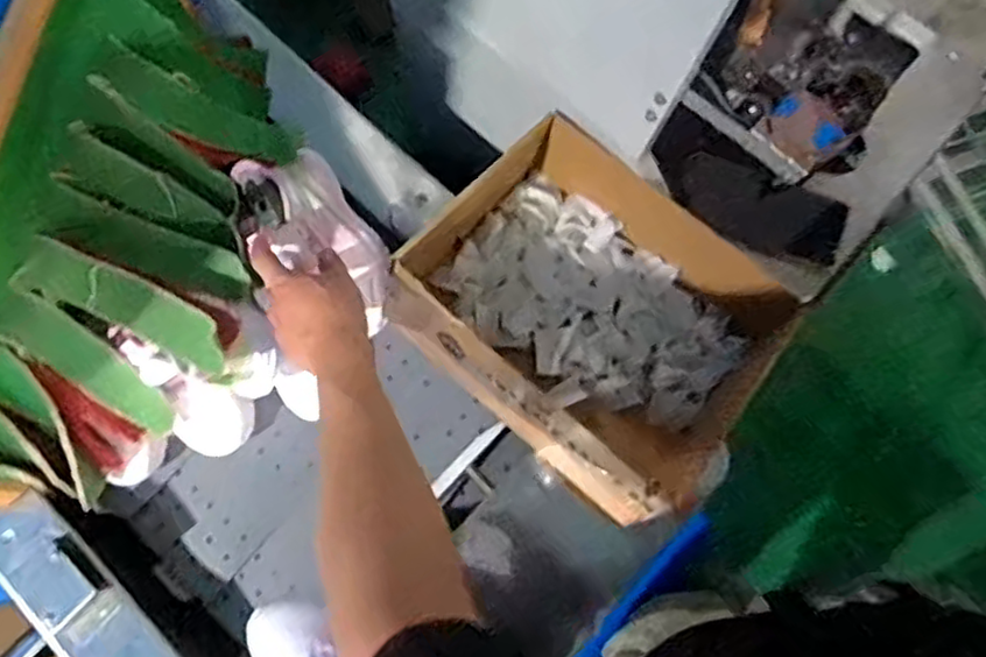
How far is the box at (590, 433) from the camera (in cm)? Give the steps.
Edge pixels: (407, 240), (697, 501)
True span ~ 38.3 cm
Span in pixels = sqrt((697 - 407)**2 + (501 - 240)**2) = 390 px
Focal length ~ 770 px
Depth = focal length * true span / span in pixels = 770 * 38.3 / 390 = 75.6 cm
